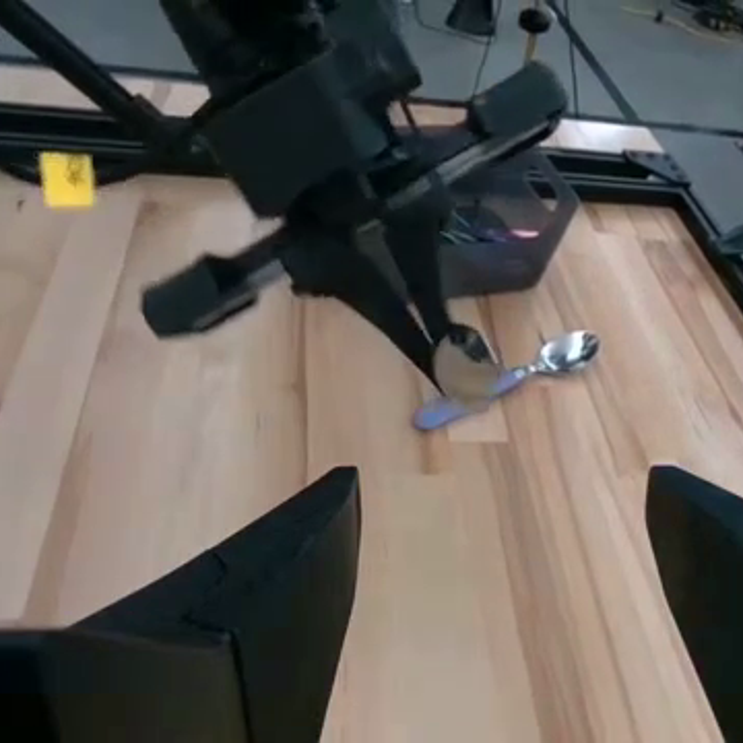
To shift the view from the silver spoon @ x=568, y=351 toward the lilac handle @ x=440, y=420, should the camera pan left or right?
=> left
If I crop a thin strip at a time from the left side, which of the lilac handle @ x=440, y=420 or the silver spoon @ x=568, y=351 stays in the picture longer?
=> the silver spoon
